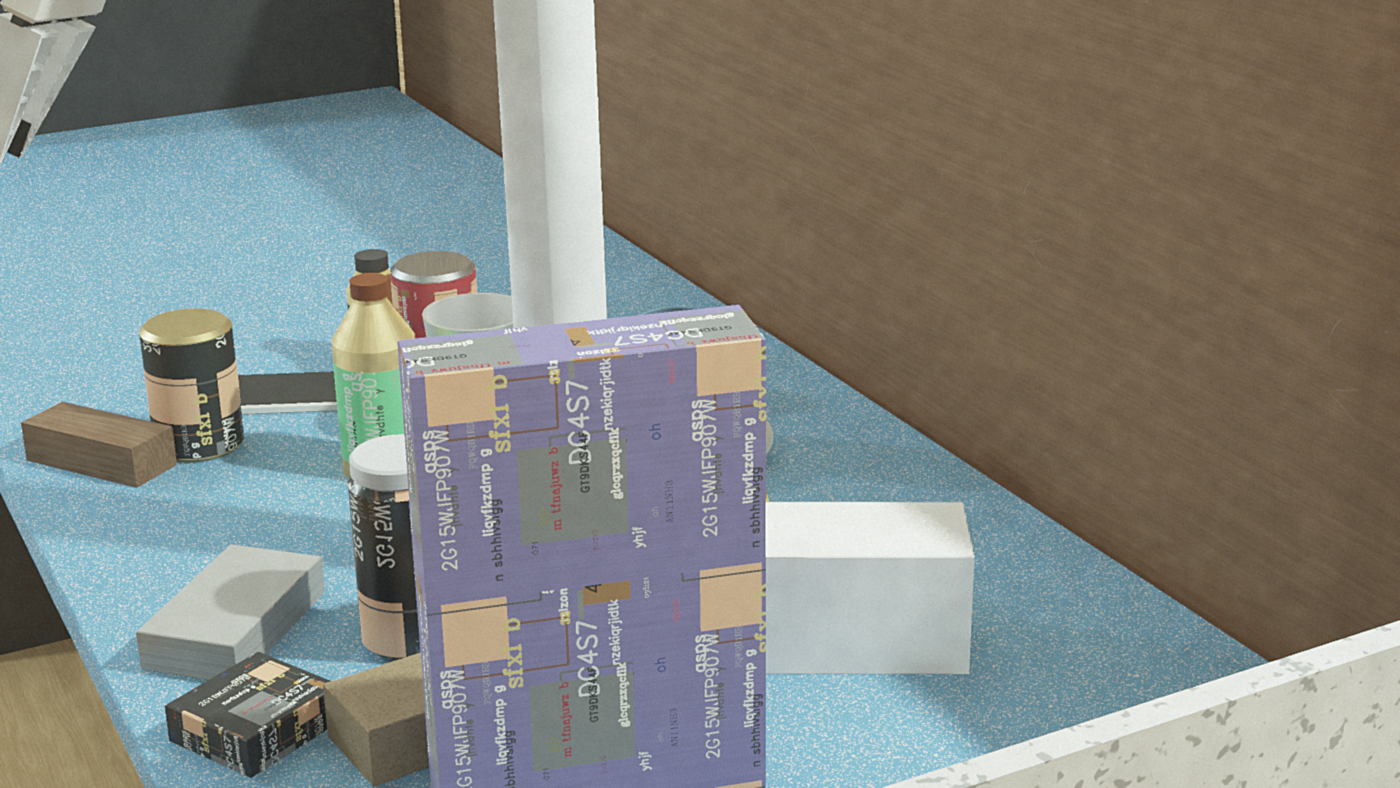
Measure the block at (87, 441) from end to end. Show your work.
Actual size ~ 13.1 cm
Endpoints: (21, 426), (176, 462)
Apparent size = sqrt((176 - 21)**2 + (462 - 426)**2) = 159 px
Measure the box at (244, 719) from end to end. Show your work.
Actual size ~ 9.2 cm
Endpoints: (191, 750), (320, 676)
Apparent size = sqrt((320 - 191)**2 + (750 - 676)**2) = 149 px
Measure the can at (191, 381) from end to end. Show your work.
Actual size ~ 12.4 cm
Endpoints: (183, 309), (200, 461)
Apparent size = sqrt((200 - 183)**2 + (461 - 309)**2) = 153 px
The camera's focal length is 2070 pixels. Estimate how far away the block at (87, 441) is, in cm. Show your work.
Depth = focal length * actual size / apparent size = 2070 * 13.1 / 159 = 170.5 cm
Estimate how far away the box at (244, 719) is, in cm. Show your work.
Depth = focal length * actual size / apparent size = 2070 * 9.2 / 149 = 127.8 cm
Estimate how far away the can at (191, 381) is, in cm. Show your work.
Depth = focal length * actual size / apparent size = 2070 * 12.4 / 153 = 167.8 cm
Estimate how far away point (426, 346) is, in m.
1.14
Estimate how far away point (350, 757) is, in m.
1.29
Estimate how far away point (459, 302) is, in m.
1.73
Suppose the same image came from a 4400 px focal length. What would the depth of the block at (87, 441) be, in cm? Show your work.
Depth = focal length * actual size / apparent size = 4400 * 13.1 / 159 = 362.5 cm
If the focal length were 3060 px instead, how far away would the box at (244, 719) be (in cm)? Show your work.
Depth = focal length * actual size / apparent size = 3060 * 9.2 / 149 = 188.9 cm
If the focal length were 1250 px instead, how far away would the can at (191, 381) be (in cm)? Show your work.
Depth = focal length * actual size / apparent size = 1250 * 12.4 / 153 = 101.3 cm
